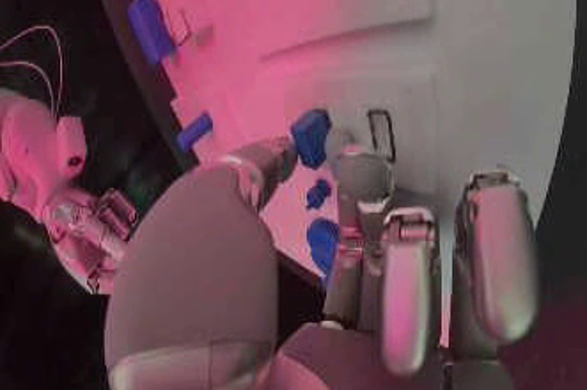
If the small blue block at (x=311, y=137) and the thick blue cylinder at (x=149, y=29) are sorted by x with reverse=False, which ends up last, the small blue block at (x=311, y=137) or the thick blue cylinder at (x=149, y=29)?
the small blue block
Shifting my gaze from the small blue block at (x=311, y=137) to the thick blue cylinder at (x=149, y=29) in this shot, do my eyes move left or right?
left
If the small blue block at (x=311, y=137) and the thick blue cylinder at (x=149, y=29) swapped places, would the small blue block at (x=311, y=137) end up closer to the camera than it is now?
no
